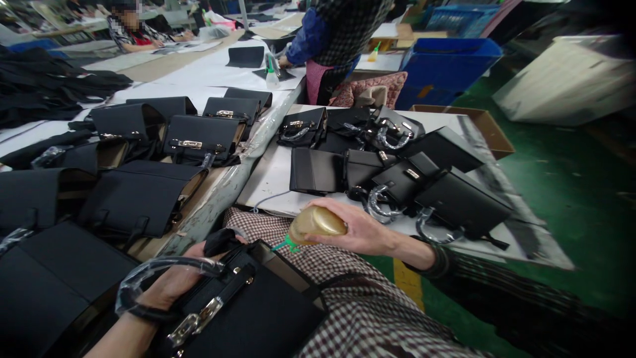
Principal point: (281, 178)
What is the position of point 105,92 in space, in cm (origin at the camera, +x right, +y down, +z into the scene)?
(-93.6, -60.4, 81.9)

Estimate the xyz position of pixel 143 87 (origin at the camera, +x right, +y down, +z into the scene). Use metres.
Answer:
(-0.794, -0.691, 0.885)

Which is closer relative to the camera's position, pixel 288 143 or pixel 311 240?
pixel 311 240

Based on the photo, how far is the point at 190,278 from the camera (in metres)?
0.223

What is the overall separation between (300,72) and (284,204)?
95.6 cm

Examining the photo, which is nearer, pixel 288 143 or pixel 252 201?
pixel 252 201

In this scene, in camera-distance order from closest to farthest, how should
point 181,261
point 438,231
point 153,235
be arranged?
point 181,261 → point 153,235 → point 438,231

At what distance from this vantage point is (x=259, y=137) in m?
0.555

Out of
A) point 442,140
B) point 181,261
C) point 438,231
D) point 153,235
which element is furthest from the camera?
point 442,140

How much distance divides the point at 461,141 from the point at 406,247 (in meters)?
0.619

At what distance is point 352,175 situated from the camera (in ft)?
1.626

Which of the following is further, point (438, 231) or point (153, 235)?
point (438, 231)

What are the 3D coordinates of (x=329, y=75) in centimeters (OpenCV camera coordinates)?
(24.4, -66.9, 76.0)

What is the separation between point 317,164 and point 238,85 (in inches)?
30.17

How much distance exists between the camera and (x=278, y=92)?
0.740m

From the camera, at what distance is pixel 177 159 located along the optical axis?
0.435 m

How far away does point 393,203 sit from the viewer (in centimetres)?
46.6

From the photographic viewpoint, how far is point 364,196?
464 mm

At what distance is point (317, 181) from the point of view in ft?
1.541

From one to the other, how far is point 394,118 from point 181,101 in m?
0.733

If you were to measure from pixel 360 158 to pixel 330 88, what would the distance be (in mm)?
659

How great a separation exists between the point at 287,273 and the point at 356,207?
0.210 meters

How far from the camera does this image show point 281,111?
668 mm
